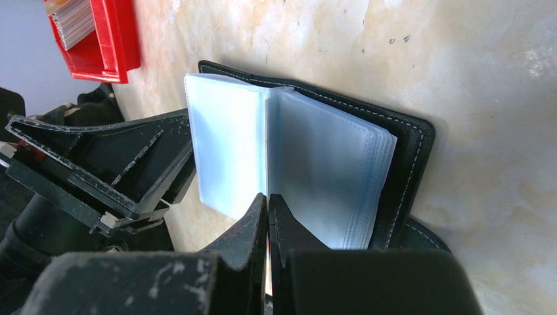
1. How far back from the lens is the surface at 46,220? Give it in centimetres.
18.1 cm
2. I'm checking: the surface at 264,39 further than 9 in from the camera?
no
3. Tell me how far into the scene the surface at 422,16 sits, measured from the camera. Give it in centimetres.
9.3 cm
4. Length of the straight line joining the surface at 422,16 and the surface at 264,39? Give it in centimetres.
9.0 cm
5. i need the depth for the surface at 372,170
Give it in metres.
0.116 m
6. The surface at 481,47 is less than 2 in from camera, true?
no
